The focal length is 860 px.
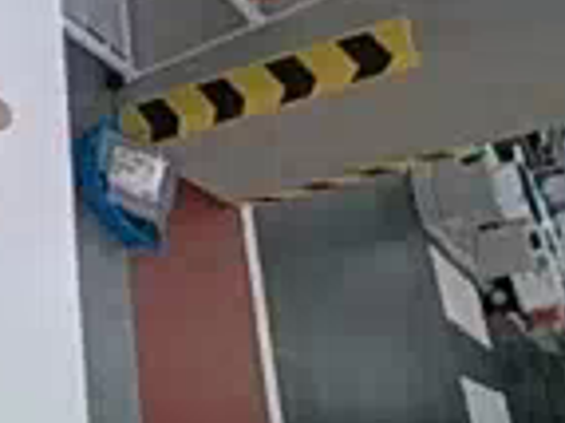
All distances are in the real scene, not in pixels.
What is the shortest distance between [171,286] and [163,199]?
410 millimetres

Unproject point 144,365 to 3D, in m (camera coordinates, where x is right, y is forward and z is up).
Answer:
(-0.354, 2.197, -0.386)

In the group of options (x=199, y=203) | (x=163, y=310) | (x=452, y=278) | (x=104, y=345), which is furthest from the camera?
(x=452, y=278)

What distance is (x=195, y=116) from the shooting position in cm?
225.8

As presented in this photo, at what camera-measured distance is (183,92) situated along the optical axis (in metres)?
2.230

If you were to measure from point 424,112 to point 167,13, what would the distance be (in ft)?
2.469

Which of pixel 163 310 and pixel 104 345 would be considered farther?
pixel 163 310

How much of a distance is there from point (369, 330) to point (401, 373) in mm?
475

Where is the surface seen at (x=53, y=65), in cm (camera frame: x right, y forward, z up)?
(-12.3, 44.4, 7.8)

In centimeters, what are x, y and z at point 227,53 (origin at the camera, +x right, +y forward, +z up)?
(-14.5, 220.8, 40.9)

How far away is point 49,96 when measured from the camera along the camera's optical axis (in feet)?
1.425

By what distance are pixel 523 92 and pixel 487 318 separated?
634.2 centimetres

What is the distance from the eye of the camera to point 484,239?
8.331 meters

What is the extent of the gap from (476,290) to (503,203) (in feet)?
3.062

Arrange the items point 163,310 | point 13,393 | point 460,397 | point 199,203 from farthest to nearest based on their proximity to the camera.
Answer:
point 460,397 > point 199,203 > point 163,310 > point 13,393

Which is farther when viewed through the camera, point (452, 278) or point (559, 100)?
point (452, 278)

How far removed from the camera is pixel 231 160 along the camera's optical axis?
8.358 ft

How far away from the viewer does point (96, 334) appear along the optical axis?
1996 mm

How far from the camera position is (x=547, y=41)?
7.010 ft

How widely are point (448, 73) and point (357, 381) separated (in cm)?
208.3

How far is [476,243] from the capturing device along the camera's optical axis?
8.115m

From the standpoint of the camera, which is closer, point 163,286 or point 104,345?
point 104,345

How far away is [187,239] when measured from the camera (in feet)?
8.652
